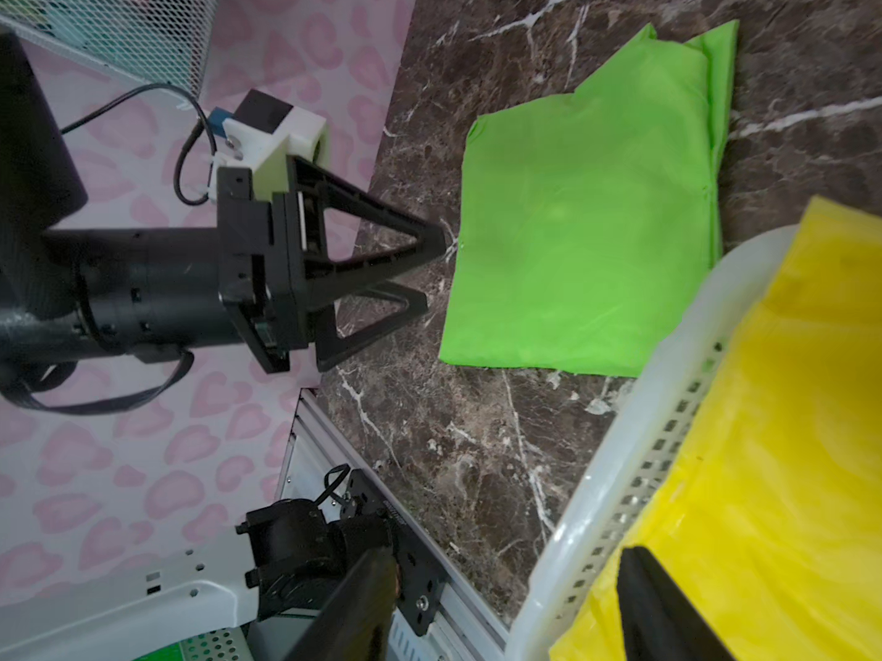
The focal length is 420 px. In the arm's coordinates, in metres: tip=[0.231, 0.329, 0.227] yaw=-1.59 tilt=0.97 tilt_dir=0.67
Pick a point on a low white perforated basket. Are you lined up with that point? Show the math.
Low white perforated basket: at (629, 466)
Going straight down, the gripper lands at: (690, 512)
Offset right in the picture ≈ -0.023 m
Offset up in the picture ≈ 0.018 m
Picture right, in the arm's axes = (cos(yaw), sin(yaw)) = (cos(-1.59), sin(-1.59)) = (-0.019, -1.000)
Picture up, in the arm's axes = (-sin(yaw), cos(yaw)) = (1.000, -0.019)
Move = offset right * picture right + offset up * picture up = -0.023 * (-0.019, -1.000) + 0.018 * (1.000, -0.019) = (0.018, 0.023) m
New position = tip + move = (0.231, 0.329) + (0.018, 0.023) = (0.249, 0.352) m
Length of the move = sqrt(0.018^2 + 0.023^2) = 0.029 m
Lined up (within 0.02 m)? 0.029 >= 0.02, so no
